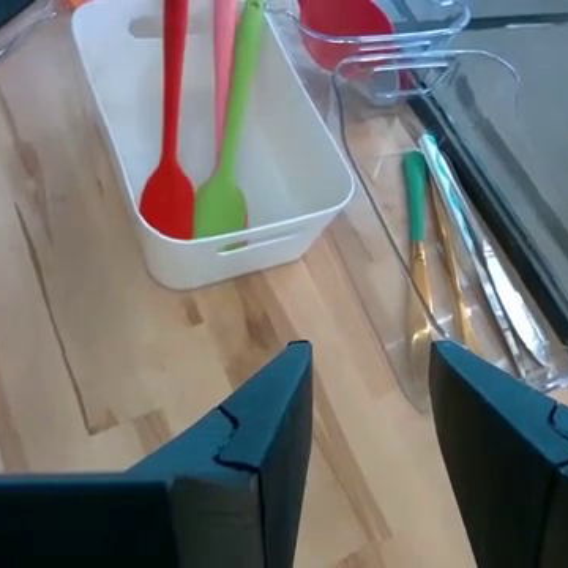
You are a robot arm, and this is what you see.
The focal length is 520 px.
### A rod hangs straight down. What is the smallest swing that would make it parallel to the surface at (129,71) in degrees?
14°

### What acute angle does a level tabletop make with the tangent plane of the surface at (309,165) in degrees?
85°

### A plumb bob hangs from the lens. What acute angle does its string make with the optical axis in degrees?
29°

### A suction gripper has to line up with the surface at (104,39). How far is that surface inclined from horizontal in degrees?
83°

